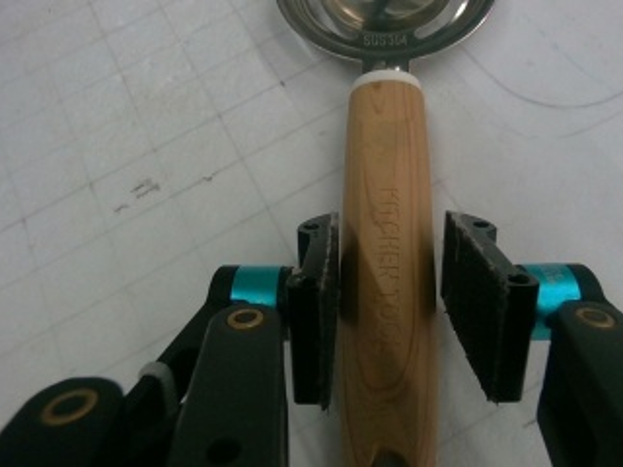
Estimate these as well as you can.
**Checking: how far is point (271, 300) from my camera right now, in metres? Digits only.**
0.073

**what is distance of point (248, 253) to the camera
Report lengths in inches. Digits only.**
4.8

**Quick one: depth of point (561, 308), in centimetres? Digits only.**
6.4

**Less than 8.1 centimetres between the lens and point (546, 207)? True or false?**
False

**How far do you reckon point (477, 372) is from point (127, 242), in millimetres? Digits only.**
105

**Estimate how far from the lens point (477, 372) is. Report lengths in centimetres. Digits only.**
7.5

